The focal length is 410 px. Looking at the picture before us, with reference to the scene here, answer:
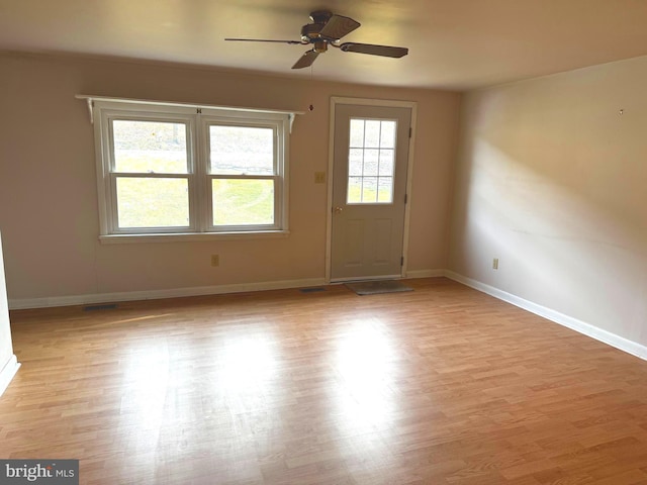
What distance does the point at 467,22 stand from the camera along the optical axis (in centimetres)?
244

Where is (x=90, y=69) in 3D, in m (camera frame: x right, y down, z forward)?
(-2.08, -1.55, 3.71)

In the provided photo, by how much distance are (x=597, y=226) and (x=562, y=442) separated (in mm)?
2025

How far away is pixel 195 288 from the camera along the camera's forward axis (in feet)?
14.3

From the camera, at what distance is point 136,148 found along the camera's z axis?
3980mm

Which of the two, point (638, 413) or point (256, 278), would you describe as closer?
point (638, 413)

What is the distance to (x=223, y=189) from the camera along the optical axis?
14.2ft

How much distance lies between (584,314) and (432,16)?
281 centimetres

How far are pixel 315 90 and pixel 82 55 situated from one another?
2.17 metres

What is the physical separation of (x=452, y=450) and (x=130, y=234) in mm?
3395

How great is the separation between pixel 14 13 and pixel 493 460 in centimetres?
360

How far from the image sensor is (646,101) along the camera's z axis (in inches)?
120

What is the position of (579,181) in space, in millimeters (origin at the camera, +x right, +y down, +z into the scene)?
(2202, -526, 3564)

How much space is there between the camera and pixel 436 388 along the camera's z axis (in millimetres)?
2615

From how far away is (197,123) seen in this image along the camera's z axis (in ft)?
13.4

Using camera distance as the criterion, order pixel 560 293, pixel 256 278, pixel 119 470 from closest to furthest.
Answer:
1. pixel 119 470
2. pixel 560 293
3. pixel 256 278

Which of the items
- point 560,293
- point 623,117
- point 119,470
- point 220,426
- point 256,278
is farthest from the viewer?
point 256,278

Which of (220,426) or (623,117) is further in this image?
(623,117)

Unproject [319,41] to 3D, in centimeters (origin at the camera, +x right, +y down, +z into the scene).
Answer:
(-2, -120, 248)

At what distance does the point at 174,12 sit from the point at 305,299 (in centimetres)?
280

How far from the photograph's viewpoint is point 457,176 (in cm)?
510

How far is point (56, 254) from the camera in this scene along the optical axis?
388 centimetres
